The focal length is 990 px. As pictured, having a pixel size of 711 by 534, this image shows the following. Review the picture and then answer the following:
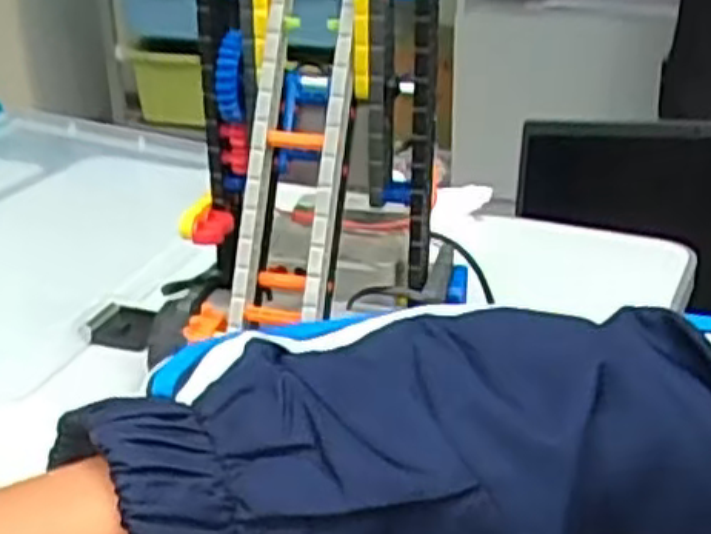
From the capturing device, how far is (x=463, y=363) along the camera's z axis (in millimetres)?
281

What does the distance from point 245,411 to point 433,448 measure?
0.05m

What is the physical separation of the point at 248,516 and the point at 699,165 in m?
0.90

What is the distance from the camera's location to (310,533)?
0.22 meters

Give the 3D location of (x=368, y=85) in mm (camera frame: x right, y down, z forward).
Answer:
(5, -77, 425)

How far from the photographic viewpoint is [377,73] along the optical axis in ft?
1.39

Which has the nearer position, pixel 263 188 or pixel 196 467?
pixel 196 467

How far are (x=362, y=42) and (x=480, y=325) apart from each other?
0.505ft

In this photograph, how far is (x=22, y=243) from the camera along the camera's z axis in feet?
2.57

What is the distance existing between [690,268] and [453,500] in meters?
0.44

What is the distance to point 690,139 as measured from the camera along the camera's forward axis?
3.382ft

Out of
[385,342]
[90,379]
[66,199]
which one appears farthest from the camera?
[66,199]

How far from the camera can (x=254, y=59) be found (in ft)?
1.43

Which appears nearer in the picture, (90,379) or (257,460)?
(257,460)

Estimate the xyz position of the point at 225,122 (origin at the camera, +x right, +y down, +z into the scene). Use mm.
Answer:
(-59, -65, 446)

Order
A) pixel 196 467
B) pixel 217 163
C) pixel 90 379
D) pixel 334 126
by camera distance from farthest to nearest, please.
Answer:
pixel 90 379, pixel 217 163, pixel 334 126, pixel 196 467

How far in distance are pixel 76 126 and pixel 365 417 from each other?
64.4 cm

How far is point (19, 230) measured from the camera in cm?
78.1

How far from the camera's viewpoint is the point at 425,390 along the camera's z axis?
0.863 feet

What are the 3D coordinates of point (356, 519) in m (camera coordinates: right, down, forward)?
(0.000, 0.058, 0.227)

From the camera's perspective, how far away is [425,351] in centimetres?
28.1

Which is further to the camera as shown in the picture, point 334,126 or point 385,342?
point 334,126

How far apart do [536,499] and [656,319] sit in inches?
3.57
